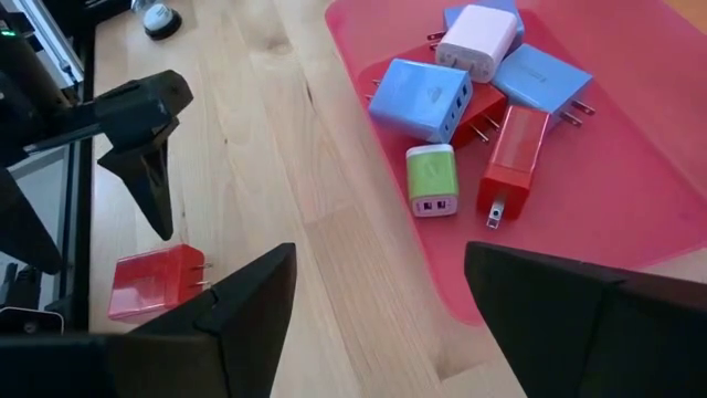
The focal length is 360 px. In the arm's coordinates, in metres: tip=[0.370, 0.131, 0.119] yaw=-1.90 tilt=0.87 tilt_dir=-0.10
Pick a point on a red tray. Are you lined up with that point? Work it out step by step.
Red tray: at (614, 211)
Where the gripper would land if lowered straight down: (424, 324)
Error right in the image ≈ 0.125 m
Error up in the image ≈ 0.064 m
Image right, in the arm's axes = (cos(yaw), sin(yaw)) = (cos(-1.90), sin(-1.90)) = (-0.323, -0.946)
Image up, in the arm's axes = (-sin(yaw), cos(yaw)) = (0.946, -0.323)
Move = error right × image right + error up × image up = 0.125 × (-0.323, -0.946) + 0.064 × (0.946, -0.323) = (0.020, -0.139) m
Goal = tip + move = (0.370, 0.131) + (0.020, -0.139) = (0.390, -0.008) m
Length of the move = √(0.020² + (-0.139)²) = 0.140 m
Lined up (within 0.02 m)? 0.140 ≥ 0.02, so no
